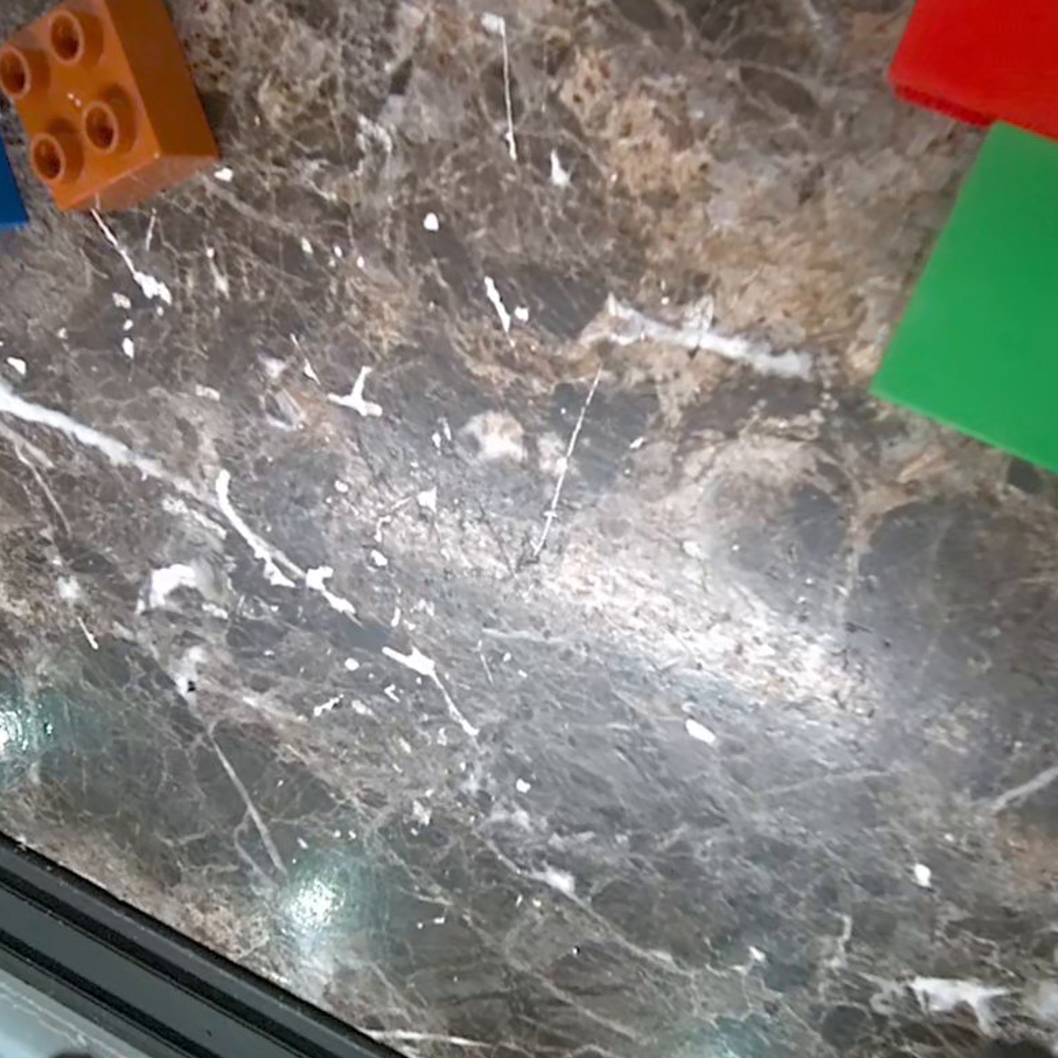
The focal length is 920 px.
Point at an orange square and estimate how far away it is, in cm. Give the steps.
Position in the image: (89, 70)
Opposite edges: (27, 129), (186, 64)
Span in pixels = sqrt((186 - 27)^2 + (129 - 64)^2) = 172 px
Physical span: about 3.6 cm
Depth = focal length * physical span / span in pixels = 920 * 3.6 / 172 = 19.3 cm
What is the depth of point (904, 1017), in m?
0.22
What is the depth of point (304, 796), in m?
0.26
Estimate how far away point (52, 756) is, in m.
0.30
